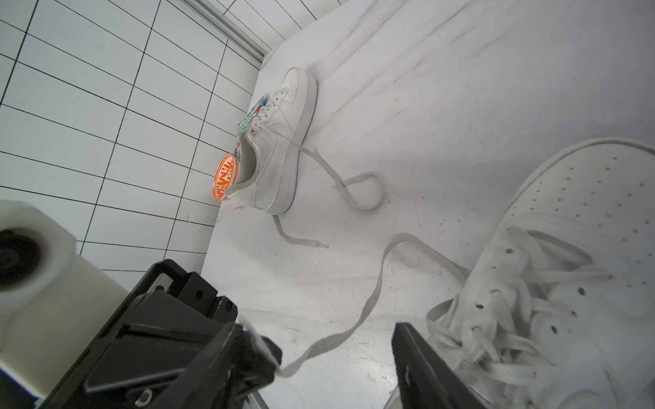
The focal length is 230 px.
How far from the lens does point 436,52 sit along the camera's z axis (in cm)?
29.6

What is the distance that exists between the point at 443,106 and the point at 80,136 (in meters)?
0.719

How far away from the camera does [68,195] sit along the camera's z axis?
507mm

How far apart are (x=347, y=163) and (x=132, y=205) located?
1.871 feet

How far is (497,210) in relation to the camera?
0.214 m

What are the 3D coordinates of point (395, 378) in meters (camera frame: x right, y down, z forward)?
(0.082, 0.172, 0.243)

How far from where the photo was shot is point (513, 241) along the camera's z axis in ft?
0.468

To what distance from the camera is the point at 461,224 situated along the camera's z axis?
23.2 cm

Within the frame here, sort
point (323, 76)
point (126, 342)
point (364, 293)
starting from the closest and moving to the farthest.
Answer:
point (126, 342)
point (364, 293)
point (323, 76)

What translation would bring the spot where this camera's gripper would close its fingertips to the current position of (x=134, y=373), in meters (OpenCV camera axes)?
(-0.071, 0.010, -0.007)

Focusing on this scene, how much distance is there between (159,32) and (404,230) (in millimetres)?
739

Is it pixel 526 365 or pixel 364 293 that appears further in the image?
pixel 364 293

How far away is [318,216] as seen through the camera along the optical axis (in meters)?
0.382

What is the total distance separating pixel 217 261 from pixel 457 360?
0.604 meters

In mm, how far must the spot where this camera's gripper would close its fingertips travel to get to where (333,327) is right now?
241

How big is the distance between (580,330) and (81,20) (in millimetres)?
861

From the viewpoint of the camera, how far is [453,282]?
0.739 ft

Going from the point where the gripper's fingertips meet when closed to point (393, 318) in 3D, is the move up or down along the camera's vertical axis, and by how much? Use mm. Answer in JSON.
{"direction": "down", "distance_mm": 70}

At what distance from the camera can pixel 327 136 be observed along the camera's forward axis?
41.2 centimetres

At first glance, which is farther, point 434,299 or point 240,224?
point 240,224

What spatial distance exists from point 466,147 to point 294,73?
34.0 centimetres

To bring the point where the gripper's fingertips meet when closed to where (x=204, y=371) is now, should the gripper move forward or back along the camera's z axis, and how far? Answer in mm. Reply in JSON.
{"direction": "back", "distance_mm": 27}

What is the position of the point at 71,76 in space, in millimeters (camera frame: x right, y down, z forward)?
(-528, -258, 489)

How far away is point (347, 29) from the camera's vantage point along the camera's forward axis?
1.454 ft

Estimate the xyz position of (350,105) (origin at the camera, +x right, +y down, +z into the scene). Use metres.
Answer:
(0.056, -0.158, 0.388)

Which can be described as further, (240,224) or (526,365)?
(240,224)

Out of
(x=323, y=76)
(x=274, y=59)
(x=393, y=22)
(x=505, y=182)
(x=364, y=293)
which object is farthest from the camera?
(x=274, y=59)
